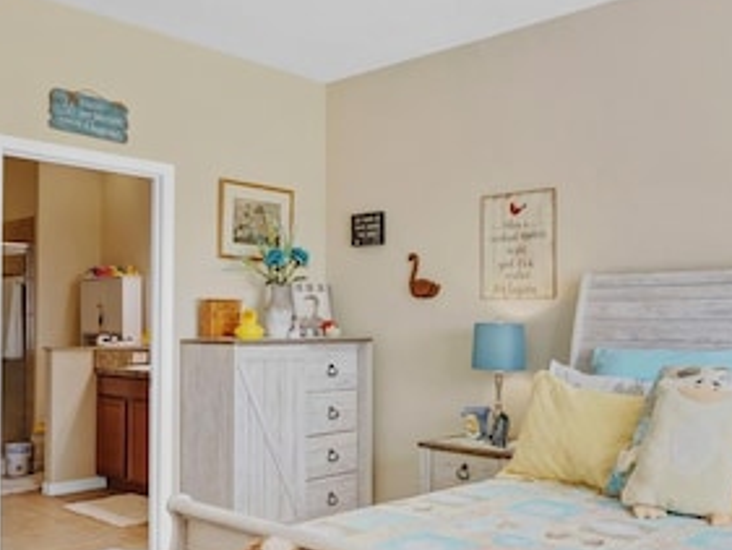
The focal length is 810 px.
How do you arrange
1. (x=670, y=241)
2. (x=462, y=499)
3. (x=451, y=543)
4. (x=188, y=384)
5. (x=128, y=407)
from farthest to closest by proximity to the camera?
(x=128, y=407), (x=188, y=384), (x=670, y=241), (x=462, y=499), (x=451, y=543)

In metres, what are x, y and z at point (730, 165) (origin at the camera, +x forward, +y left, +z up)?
(3.41, -1.58, 0.47)

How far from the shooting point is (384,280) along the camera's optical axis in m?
4.88

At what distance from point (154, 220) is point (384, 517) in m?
2.62

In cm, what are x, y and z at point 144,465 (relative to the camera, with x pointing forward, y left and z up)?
(599, 160, -140)

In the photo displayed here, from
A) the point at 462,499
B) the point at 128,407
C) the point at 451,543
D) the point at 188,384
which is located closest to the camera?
the point at 451,543

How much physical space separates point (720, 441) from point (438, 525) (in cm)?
92

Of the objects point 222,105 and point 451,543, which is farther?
point 222,105

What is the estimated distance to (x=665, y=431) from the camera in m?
2.51

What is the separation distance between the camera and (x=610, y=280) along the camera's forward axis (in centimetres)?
366

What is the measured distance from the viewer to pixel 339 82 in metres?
5.27

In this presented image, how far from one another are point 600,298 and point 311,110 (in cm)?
245

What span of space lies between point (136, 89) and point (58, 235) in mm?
2754

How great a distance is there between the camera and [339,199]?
17.1ft

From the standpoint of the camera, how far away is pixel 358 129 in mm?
5115

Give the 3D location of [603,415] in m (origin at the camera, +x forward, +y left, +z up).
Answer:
(2.88, -0.87, -0.52)

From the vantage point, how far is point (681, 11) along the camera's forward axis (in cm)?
360

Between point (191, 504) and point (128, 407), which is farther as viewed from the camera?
point (128, 407)

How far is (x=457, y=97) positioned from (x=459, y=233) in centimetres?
75

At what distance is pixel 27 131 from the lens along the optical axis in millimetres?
4051

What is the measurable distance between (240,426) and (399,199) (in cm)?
161

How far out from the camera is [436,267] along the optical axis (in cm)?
459

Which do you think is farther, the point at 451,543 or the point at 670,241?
the point at 670,241
